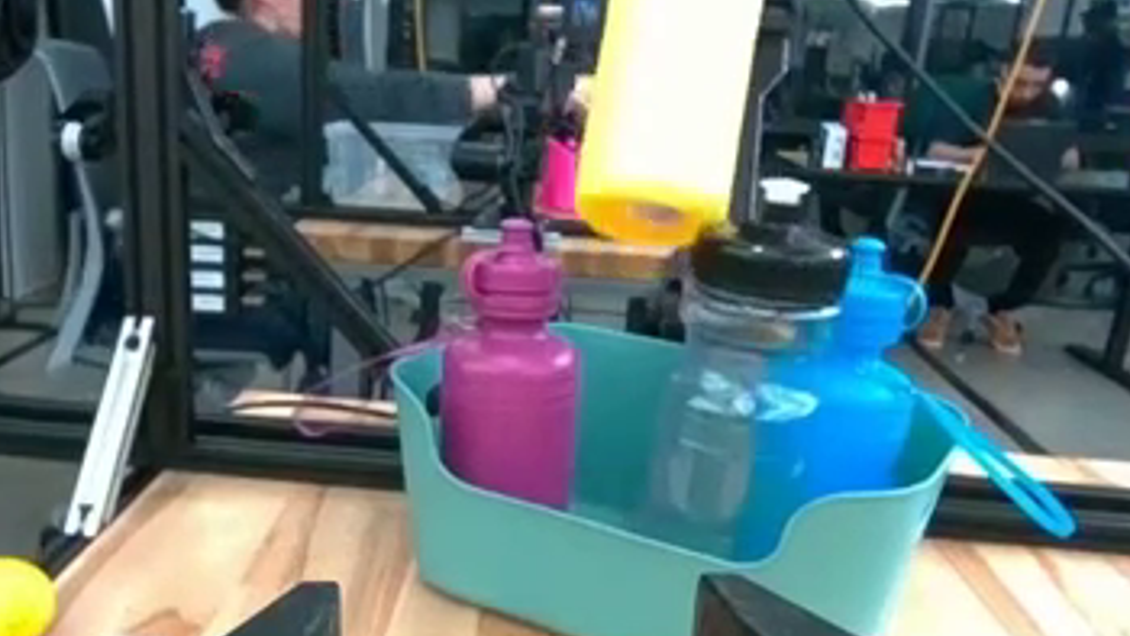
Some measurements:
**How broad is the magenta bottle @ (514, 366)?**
Around 6.9 cm.

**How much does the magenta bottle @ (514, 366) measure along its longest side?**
Around 13.8 cm.

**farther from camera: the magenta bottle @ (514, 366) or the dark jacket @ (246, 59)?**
The dark jacket.

